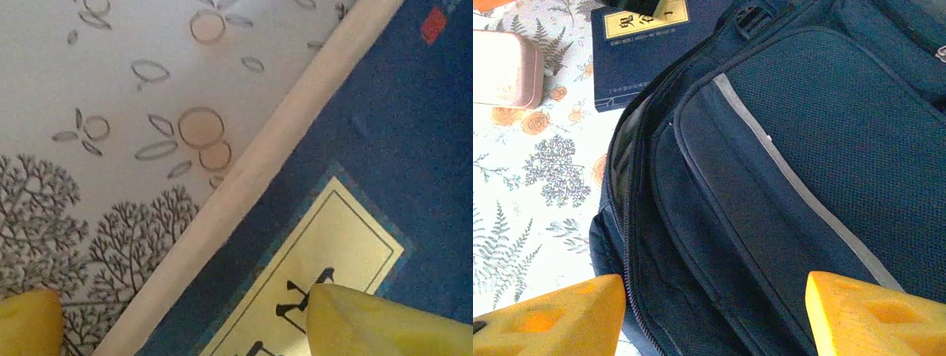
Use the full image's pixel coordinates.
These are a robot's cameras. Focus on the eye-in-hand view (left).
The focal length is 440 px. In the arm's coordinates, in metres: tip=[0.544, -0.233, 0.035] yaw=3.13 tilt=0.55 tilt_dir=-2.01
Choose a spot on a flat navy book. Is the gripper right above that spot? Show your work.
Flat navy book: pixel (418, 161)
Where the gripper would land: (185, 309)
Error right in the image ≈ 0.060 m
Error up in the image ≈ 0.032 m
Image right, in the arm's axes = (cos(yaw), sin(yaw)) = (cos(3.13), sin(3.13)) = (-1.000, 0.012)
Image up, in the arm's axes = (-sin(yaw), cos(yaw)) = (-0.012, -1.000)
Move = error right × image right + error up × image up = 0.060 × (-1.000, 0.012) + 0.032 × (-0.012, -1.000) = (-0.060, -0.031) m
Goal = tip + move = (0.544, -0.233) + (-0.060, -0.031) = (0.484, -0.264) m
Length of the move = √((-0.060)² + (-0.031)²) = 0.068 m
Lined up (within 0.02 m)? 0.068 ≥ 0.02, so no
